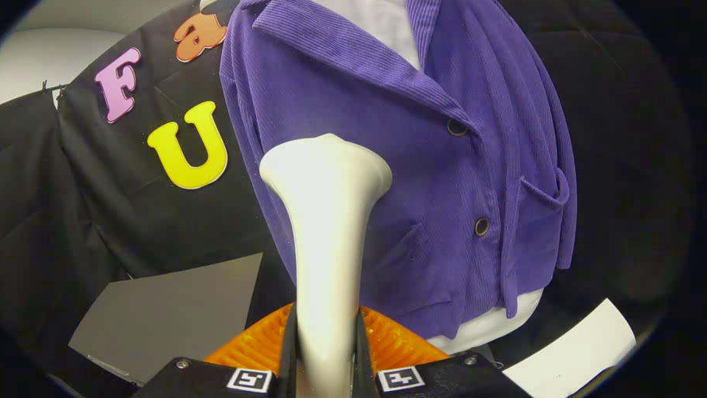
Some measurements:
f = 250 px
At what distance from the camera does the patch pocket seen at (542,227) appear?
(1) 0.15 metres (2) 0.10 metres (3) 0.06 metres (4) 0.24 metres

4

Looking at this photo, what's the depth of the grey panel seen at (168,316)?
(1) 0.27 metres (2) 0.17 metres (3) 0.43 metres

1

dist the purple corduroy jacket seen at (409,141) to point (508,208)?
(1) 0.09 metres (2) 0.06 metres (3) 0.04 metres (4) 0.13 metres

4

